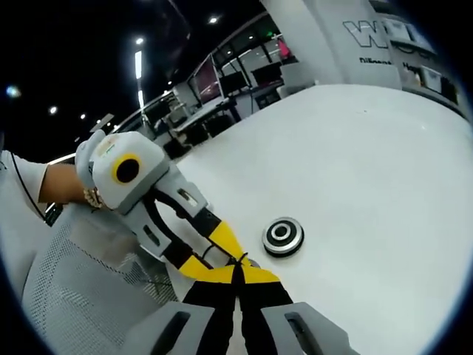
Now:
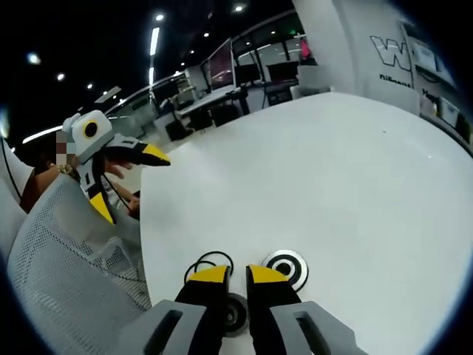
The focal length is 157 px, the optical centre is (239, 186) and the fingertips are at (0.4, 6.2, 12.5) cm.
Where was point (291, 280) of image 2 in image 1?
[287, 240]
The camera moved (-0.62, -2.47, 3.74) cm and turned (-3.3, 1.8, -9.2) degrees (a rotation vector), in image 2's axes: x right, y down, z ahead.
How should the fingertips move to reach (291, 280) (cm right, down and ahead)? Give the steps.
In image 1: (287, 240)
Lens distortion: too large to triangulate
Estimated depth: about 10.2 cm
Right of the camera: about 4.1 cm
Down from the camera: about 7.4 cm
From the fingertips = (right, down, depth) - fingertips = (4.1, 7.4, 10.2) - (0.4, 6.2, 12.5) = (3.7, 1.2, -2.3) cm
Between the fingers? maybe
